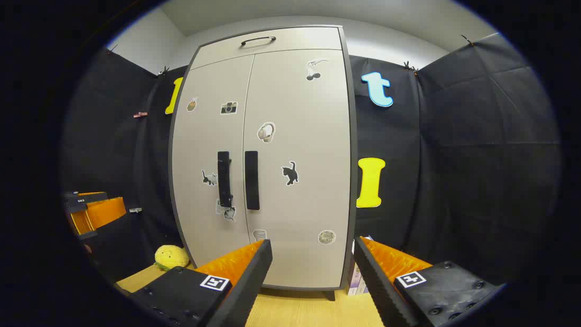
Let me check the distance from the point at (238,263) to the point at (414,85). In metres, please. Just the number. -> 1.185
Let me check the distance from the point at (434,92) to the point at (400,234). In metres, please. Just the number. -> 0.974
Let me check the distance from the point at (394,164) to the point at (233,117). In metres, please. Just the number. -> 0.792
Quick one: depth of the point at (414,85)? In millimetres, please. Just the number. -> 719
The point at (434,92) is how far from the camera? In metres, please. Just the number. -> 0.597
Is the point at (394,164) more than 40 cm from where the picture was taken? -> yes
